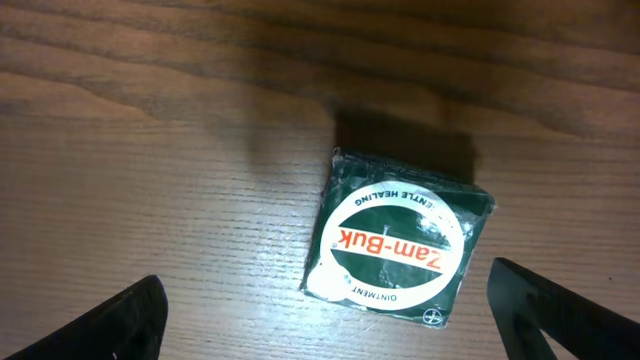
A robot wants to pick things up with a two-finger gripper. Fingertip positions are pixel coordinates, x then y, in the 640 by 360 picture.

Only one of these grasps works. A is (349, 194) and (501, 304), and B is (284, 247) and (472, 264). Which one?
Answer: B

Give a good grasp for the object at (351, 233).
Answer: [[293, 205], [476, 252]]

